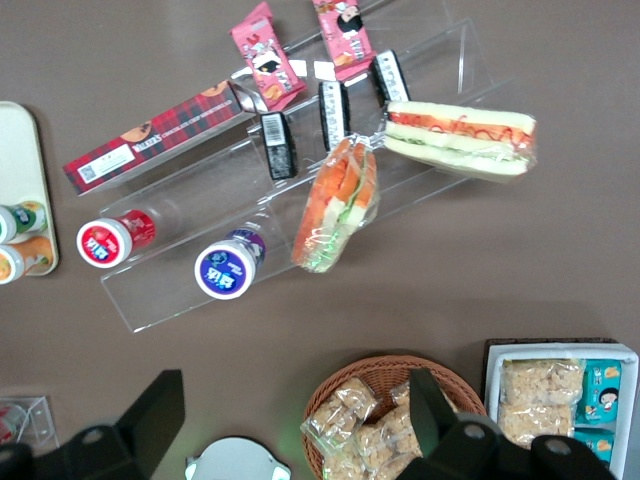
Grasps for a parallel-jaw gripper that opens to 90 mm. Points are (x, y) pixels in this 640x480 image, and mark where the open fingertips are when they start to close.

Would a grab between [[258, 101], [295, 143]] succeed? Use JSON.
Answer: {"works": false, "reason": "finger_hits_object"}

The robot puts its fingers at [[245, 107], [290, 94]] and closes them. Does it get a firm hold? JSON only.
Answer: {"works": false, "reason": "slips"}

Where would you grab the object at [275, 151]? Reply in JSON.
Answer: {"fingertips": [[275, 182], [292, 111]]}

